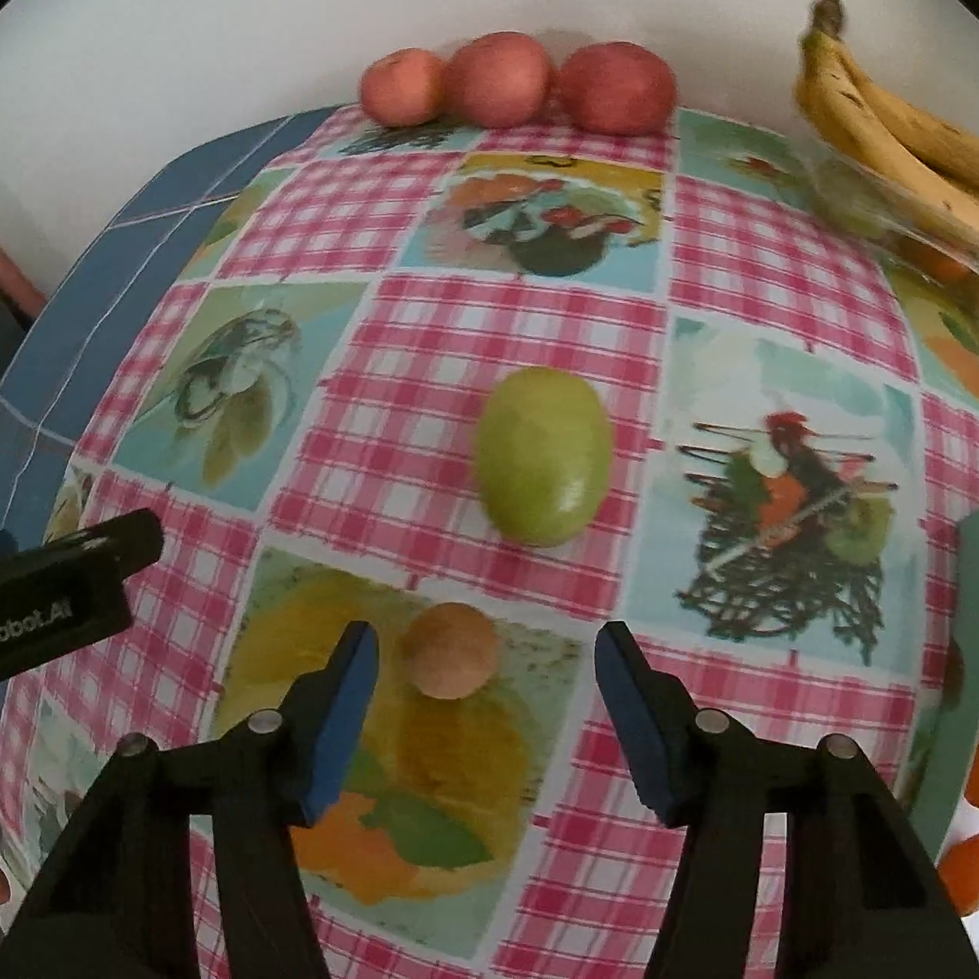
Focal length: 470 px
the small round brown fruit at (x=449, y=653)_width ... 2.5 centimeters.
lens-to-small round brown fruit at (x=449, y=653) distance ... 11.4 centimeters.
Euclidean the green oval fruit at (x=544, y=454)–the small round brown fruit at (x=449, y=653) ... 5.5 centimeters.
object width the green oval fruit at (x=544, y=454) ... 3.7 centimeters.
